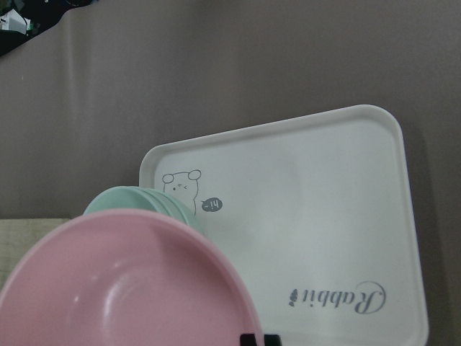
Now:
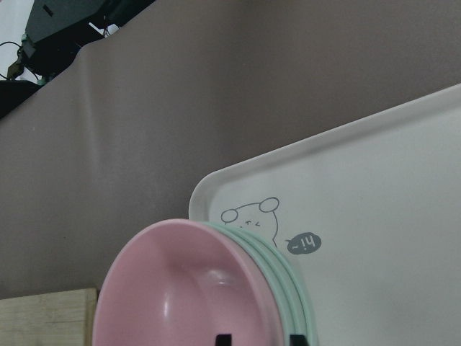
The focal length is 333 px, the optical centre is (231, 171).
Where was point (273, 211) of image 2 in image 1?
[196, 180]
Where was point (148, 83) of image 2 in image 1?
[119, 59]
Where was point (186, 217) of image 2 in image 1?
[136, 177]
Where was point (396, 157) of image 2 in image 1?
[275, 155]
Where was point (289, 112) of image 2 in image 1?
[217, 108]
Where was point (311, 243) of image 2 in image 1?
[216, 205]
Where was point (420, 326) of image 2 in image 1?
[266, 263]
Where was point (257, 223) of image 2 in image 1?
[185, 187]
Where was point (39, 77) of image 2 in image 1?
[28, 21]
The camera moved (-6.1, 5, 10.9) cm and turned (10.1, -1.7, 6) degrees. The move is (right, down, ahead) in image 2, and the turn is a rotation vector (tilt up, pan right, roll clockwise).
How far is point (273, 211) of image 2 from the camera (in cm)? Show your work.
Same point in image 1: (196, 180)
Lens distortion: small
Without the rotation = (196, 180) rotated by (-10.1, 1.7, -6) degrees = (210, 243)
Shift in x = 210 - 273 = -63 px
Pixels from centre = 210 - 231 = -21 px
Depth = (focal length * move right - pixels from centre * move ahead) / shift = (333 * (-6.1) - (-21) * 10.9) / (-63) = (-2031.3 - (-228.9)) / (-63) = -1802.4 / (-63) = 28.6 cm
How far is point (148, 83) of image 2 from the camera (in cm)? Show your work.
Same point in image 1: (119, 59)
Lens distortion: small
Without the rotation = (119, 59) rotated by (-10.1, 1.7, -6) degrees = (126, 133)
Shift in y = 133 - 83 = 50 px
Pixels from centre = 133 - 171 = -38 px
Depth = (focal length * move down - pixels from centre * move ahead) / shift = (333 * 5 - (-38) * 10.9) / 50 = (1665 - (-414.2)) / 50 = 2079.2 / 50 = 41.6 cm
